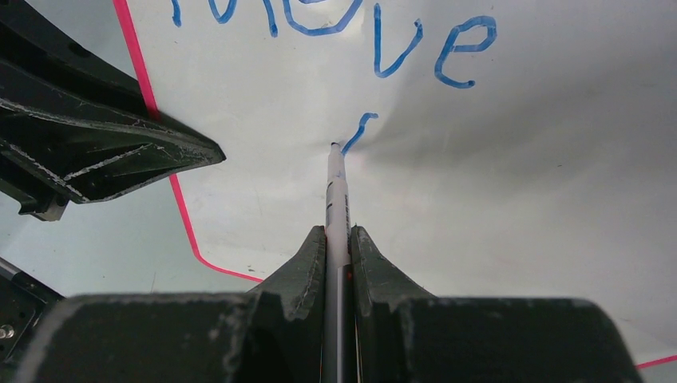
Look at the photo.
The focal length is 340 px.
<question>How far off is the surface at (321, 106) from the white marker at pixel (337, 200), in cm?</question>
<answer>4.9 centimeters.</answer>
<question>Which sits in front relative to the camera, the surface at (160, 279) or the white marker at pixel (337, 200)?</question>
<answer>The white marker at pixel (337, 200).</answer>
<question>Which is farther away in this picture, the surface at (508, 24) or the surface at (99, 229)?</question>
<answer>The surface at (99, 229).</answer>
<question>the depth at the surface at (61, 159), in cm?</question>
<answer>17.8 centimeters.</answer>
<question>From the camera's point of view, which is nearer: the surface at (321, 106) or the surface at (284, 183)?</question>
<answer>The surface at (321, 106).</answer>
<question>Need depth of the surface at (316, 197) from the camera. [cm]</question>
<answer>22.0 centimeters.</answer>
